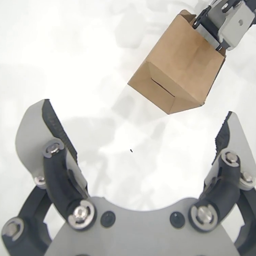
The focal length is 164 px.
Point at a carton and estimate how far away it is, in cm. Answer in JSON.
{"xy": [174, 72], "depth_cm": 17.7}
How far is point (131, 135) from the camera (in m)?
0.226
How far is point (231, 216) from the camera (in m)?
0.261
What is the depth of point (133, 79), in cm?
22.1
